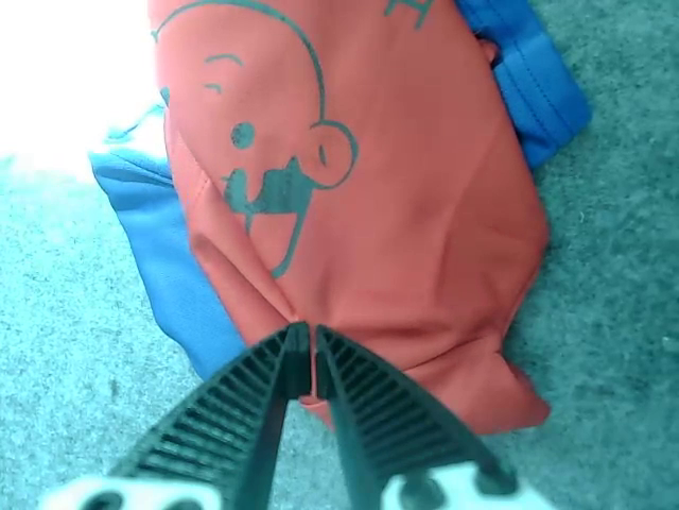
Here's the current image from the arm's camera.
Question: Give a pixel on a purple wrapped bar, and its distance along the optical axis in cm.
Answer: There isn't a purple wrapped bar in this view.

Question: Is a red shirt in the frame? Answer yes or no.
Answer: yes

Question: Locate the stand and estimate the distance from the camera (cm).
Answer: I don't see any stand in this image.

